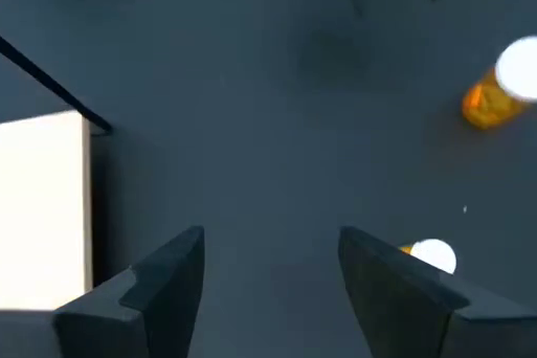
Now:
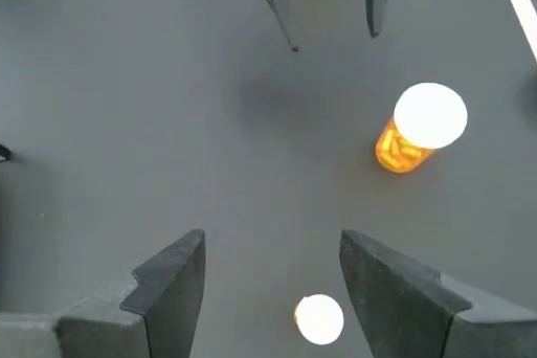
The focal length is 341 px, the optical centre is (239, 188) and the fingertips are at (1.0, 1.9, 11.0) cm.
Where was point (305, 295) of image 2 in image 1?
[416, 241]
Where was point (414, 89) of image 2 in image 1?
[514, 46]
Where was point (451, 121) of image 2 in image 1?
out of view
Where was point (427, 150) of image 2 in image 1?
[520, 105]
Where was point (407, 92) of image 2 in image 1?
[508, 49]
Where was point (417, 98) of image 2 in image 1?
[518, 55]
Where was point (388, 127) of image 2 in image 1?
[479, 83]
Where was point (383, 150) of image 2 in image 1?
[471, 106]
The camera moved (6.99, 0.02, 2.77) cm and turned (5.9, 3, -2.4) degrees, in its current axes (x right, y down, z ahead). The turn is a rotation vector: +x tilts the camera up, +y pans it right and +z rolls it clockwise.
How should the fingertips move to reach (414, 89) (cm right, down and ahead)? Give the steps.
In image 1: (514, 46)
Lens distortion: small
With the camera's turn undone = (514, 46) rotated by (-5.9, -3, 2.4) degrees = (482, 100)
Shift in x = 482 − 414 = 68 px
Pixels from centre = 482 − 239 = 243 px
Depth = (focal length × move right − pixels from centre × move ahead) / shift = (341 × 6.99 − 243 × 2.77) / 68 = (2383.59 − 673.11) / 68 = 1710.48 / 68 = 25.2 cm
Right of the camera = (x − centre x) × depth / focal length = (414 − 239) × 25.2 / 341 = 12.9 cm
Down from the camera = (y − centre y) × depth / focal length = (89 − 188) × 25.2 / 341 = -7.3 cm
From the fingertips = (right, down, depth) − fingertips = (12.9, -7.3, 25.2) − (1.0, 1.9, 11.0) = (11.9, -9.2, 14.2) cm
Is that point where the fingertips would close? no
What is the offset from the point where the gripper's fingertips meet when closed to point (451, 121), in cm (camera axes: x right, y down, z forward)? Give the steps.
In image 1: out of view, so can't triangulate
Estimated depth ≈ 23.0 cm
Right of the camera ≈ 14.5 cm
Down from the camera ≈ -4.5 cm
From the fingertips = (right, down, depth) − fingertips = (14.5, -4.5, 23.0) − (1.0, 1.9, 11.0) = (13.5, -6.4, 12.0) cm
Is that point where the fingertips would close? no
